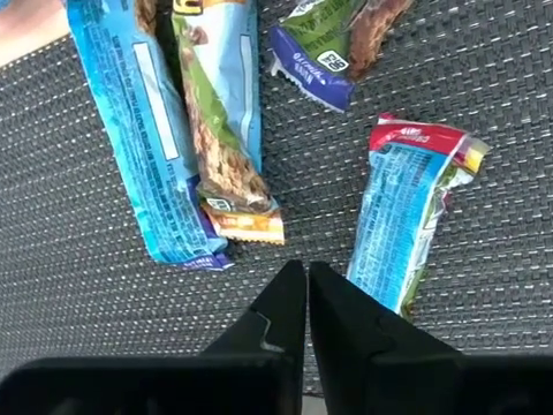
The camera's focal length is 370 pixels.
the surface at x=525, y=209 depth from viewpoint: 13.9 centimetres
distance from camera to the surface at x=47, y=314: 23.9 centimetres
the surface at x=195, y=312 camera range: 20.2 centimetres
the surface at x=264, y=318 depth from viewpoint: 6.9 centimetres
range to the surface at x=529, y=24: 12.1 centimetres
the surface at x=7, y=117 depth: 19.7 centimetres
